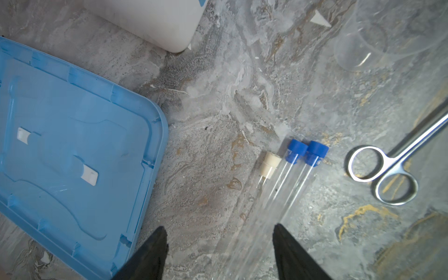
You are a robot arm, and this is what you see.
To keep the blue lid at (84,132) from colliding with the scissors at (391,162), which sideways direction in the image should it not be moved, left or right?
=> right
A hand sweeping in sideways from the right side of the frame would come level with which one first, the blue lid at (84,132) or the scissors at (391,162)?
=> the scissors
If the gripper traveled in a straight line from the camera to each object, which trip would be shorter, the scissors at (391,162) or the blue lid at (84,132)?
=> the scissors
